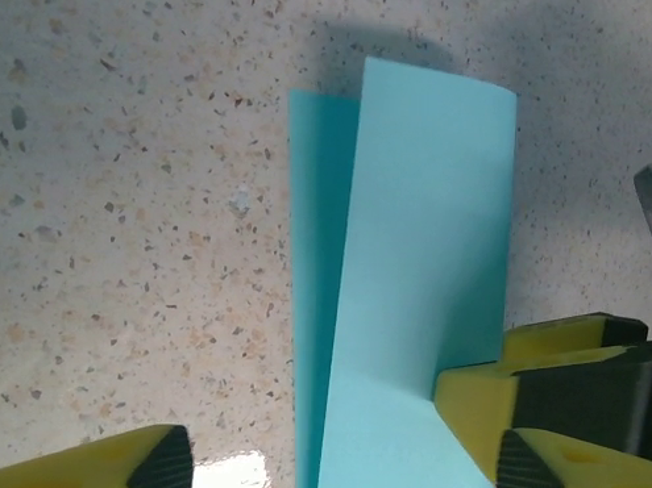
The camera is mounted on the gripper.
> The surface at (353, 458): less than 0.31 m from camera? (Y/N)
Y
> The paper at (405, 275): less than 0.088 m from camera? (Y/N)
N
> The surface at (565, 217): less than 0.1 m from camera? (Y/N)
N
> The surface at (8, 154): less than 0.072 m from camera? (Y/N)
N
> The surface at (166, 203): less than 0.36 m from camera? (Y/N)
Y
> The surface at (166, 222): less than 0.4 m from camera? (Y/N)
Y
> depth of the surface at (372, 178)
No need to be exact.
About 0.18 m
